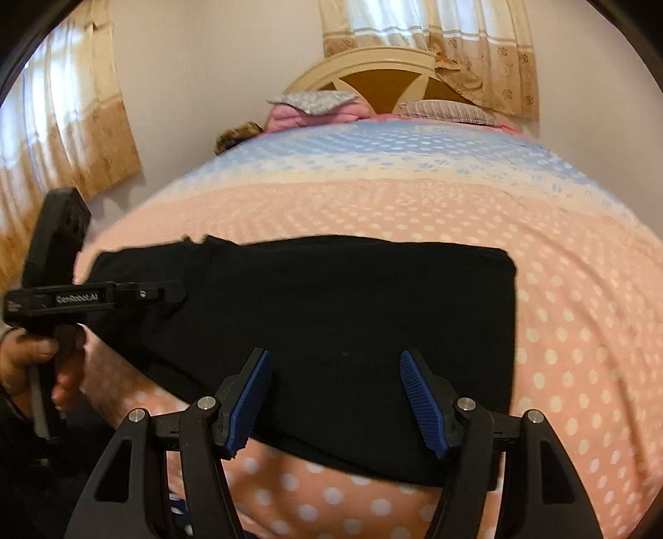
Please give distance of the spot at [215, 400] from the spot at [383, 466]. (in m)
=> Roughly 0.079 m
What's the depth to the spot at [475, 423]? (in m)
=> Roughly 0.061 m
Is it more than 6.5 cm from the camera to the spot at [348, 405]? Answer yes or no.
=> Yes
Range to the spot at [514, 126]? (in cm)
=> Roughly 117.0 cm
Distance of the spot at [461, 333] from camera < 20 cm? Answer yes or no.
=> Yes
